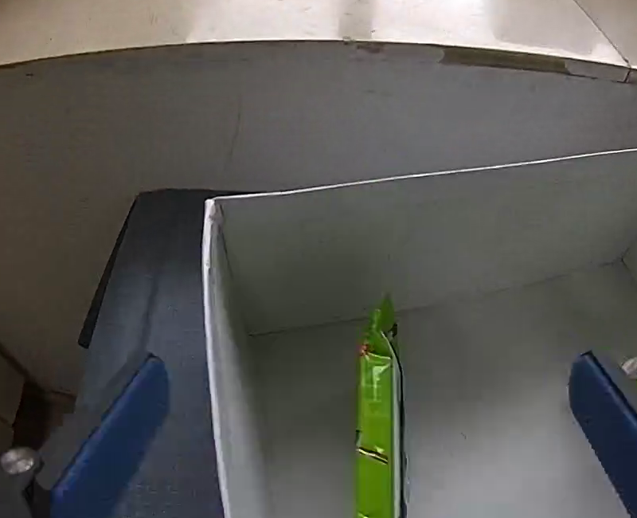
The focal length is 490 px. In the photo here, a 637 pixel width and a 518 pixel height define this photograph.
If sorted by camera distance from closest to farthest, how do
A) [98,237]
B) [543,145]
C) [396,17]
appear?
[396,17] < [543,145] < [98,237]

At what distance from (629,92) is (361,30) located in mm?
199

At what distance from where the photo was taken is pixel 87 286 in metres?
0.505

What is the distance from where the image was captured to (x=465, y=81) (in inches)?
11.60

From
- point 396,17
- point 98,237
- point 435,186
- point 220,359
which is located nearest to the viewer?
point 220,359

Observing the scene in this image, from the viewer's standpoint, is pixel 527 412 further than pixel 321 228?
Yes

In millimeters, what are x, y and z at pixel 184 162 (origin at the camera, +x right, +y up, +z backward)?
(-105, 72, -363)

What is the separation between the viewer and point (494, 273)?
0.955 ft

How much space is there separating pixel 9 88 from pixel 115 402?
1.086 feet

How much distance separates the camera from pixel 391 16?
0.306 meters

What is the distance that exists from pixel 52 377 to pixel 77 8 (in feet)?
2.087

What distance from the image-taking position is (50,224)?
1.397 ft

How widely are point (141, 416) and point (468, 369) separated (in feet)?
0.740

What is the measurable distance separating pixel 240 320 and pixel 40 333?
50.5cm

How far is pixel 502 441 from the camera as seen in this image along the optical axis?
0.831ft

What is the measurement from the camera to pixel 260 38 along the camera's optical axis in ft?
0.935

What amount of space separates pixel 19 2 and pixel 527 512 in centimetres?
58.5

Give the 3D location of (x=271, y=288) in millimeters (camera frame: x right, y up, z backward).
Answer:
(-26, -16, -265)

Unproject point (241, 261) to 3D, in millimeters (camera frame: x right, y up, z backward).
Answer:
(-39, -2, -244)

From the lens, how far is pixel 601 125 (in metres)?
0.310

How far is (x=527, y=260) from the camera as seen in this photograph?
28.7cm

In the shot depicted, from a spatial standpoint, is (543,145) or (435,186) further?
(543,145)

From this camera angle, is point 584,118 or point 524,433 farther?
point 584,118
